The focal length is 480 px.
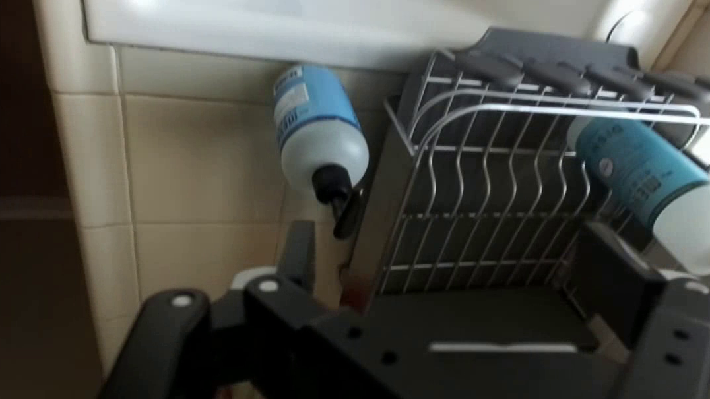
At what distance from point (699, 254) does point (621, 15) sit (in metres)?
0.250

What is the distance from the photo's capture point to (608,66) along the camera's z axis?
0.455 metres

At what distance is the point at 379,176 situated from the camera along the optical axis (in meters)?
0.453

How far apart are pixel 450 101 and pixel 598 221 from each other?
0.910 feet

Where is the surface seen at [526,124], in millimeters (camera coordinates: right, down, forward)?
(170, -74, 479)

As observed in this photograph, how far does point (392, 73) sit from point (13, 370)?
126.0cm

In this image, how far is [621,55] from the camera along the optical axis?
466 mm

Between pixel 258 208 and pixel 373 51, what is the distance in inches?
8.28

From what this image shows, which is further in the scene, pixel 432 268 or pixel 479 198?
pixel 432 268

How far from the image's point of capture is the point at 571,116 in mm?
483

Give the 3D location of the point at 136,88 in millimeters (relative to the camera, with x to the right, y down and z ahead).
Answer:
(-185, -94, 406)

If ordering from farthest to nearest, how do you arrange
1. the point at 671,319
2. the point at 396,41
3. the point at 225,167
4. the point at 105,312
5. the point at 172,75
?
the point at 105,312, the point at 225,167, the point at 396,41, the point at 172,75, the point at 671,319

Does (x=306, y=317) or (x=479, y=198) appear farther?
(x=479, y=198)

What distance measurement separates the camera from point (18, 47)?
1.198 metres

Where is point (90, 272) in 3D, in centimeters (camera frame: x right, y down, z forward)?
(-28.9, 8.0, 52.8)

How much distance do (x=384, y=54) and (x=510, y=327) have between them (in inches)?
14.69

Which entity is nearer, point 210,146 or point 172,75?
point 172,75

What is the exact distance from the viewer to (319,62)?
0.431m

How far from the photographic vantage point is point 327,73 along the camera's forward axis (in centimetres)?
41.0

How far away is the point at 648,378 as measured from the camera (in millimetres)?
79

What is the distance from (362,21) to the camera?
0.425 metres

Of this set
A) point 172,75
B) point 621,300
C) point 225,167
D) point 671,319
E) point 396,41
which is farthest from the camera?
point 225,167

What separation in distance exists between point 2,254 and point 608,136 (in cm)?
157.4
